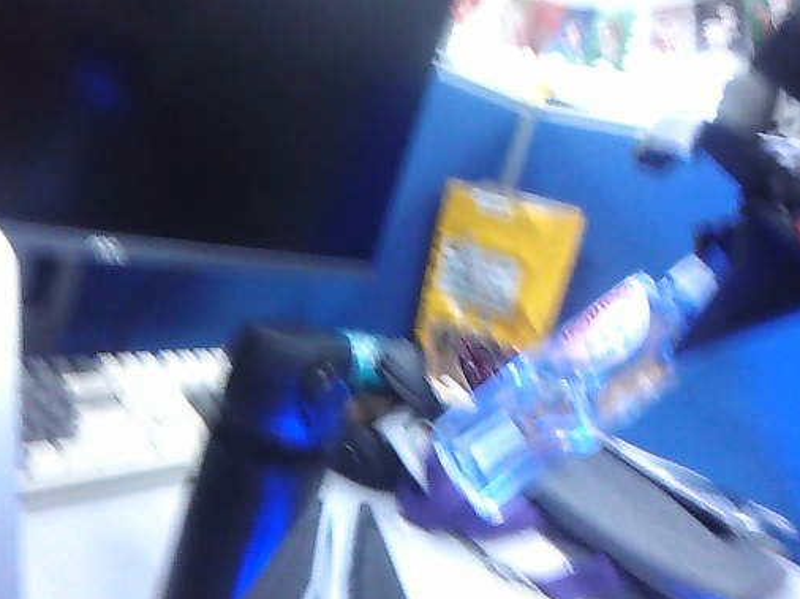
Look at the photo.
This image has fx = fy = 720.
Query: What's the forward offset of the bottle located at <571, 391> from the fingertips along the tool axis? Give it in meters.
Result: About 0.23 meters
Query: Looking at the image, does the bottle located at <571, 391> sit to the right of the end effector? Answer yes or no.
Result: Yes
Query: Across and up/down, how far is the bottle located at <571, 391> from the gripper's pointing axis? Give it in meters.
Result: Right by 0.09 meters; down by 0.19 meters
